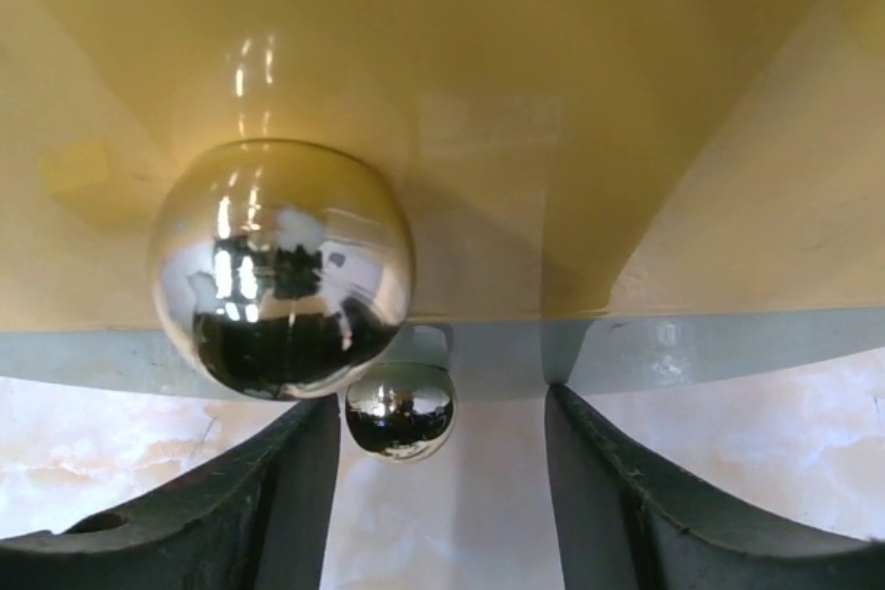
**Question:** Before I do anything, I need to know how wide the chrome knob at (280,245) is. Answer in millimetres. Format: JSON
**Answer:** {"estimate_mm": 30}

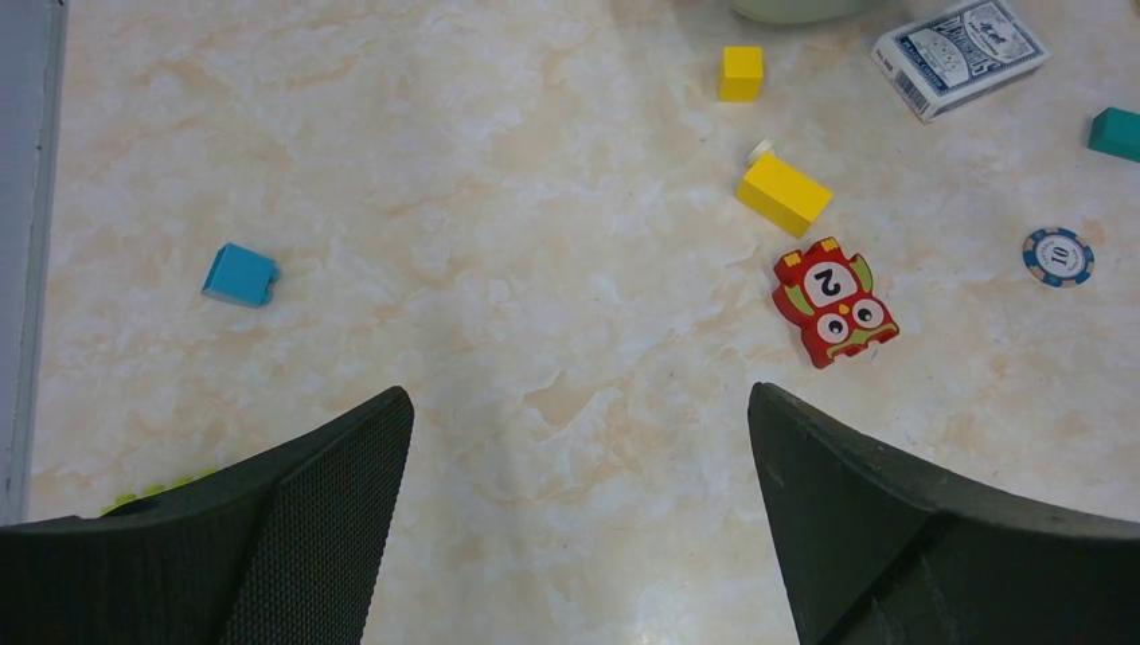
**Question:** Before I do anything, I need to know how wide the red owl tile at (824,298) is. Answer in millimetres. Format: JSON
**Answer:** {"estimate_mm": 53}

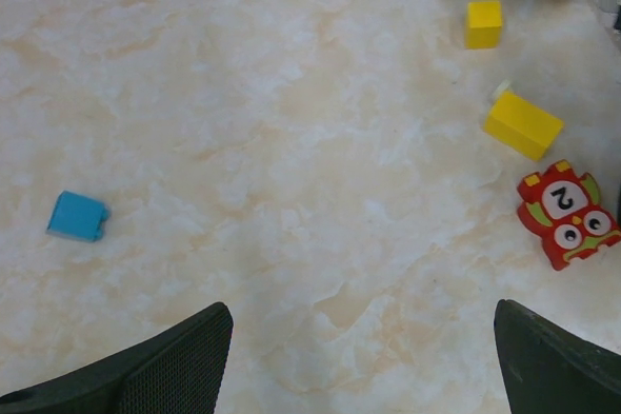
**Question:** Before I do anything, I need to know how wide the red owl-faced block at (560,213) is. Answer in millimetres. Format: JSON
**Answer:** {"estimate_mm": 52}

